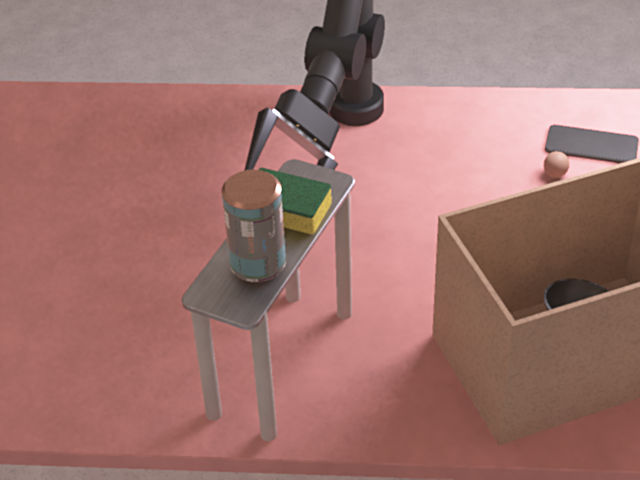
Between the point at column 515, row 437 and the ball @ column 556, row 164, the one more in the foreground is the point at column 515, row 437.
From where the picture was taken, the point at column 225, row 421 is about 1.59 metres away.
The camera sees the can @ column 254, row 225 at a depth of 1.37 metres.
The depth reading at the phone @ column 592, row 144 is 1.95 metres.
